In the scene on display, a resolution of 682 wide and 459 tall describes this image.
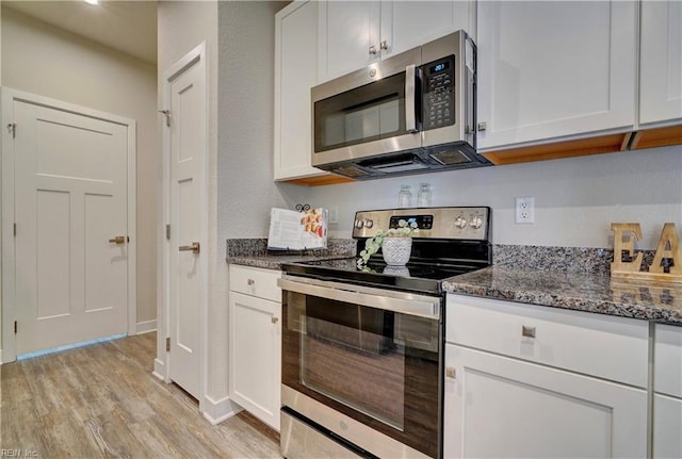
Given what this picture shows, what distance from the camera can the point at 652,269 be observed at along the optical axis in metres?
1.09

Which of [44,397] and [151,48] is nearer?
[44,397]

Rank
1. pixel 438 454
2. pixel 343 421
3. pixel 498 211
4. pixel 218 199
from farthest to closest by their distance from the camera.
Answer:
pixel 218 199, pixel 498 211, pixel 343 421, pixel 438 454

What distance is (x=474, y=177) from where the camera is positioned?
5.05 ft

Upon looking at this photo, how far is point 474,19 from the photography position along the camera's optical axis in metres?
1.24

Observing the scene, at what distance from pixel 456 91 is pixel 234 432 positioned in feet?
6.30

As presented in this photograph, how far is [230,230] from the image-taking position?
5.92 ft

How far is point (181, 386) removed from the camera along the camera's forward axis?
2.04 m

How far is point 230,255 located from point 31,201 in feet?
6.69

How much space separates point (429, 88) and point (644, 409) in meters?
1.16

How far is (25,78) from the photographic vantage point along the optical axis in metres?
2.51

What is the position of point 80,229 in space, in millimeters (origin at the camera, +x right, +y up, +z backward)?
(-2312, 0, -2785)

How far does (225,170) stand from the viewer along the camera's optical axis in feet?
5.79

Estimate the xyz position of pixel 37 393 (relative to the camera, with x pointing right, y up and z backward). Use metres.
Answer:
(-1.92, -1.04, -1.99)

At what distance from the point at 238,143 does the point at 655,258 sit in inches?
76.4

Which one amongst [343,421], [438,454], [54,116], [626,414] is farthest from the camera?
[54,116]

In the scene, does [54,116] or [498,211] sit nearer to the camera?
[498,211]

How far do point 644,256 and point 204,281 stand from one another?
1995 mm

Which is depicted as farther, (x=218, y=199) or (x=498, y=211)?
(x=218, y=199)

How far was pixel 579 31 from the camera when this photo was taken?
1.05m

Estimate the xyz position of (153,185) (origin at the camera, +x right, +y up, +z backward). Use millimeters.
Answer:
(-1939, 453, -3254)

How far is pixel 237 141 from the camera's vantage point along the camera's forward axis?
182 centimetres

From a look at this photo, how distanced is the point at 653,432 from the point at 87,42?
4272mm
